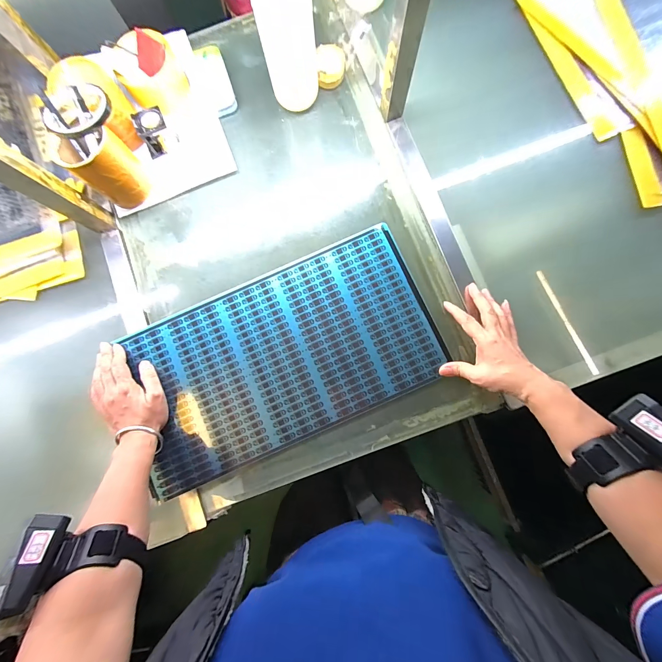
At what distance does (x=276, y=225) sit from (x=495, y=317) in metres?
0.361

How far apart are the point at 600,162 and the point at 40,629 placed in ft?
2.883

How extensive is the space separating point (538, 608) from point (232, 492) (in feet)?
1.261

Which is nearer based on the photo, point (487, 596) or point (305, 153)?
point (487, 596)

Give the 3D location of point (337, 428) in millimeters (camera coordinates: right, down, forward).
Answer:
(9, 145, 423)

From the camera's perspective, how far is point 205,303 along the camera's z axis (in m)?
0.448

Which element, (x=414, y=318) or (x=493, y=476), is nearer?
(x=414, y=318)

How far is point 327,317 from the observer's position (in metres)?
0.438

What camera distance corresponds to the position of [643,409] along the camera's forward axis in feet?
0.862

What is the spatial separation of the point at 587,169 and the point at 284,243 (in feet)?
1.668

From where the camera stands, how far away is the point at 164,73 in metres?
0.446

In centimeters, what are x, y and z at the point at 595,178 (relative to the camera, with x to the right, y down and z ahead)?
(42.9, -24.8, 46.1)

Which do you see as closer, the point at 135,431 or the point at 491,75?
the point at 135,431

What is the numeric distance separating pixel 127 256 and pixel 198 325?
0.559 ft

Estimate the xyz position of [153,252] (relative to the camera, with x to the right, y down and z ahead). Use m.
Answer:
(-0.293, -0.129, 0.469)

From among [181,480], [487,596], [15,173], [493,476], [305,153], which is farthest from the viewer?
[493,476]

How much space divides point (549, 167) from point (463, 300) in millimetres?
283

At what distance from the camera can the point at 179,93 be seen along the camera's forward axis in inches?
18.32

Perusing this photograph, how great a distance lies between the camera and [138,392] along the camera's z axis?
1.344 feet

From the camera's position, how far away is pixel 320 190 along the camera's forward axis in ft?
1.553

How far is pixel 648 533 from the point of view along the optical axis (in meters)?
0.242

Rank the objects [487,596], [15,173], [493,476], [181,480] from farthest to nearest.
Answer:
[493,476]
[181,480]
[15,173]
[487,596]

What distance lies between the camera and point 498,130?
50.0cm
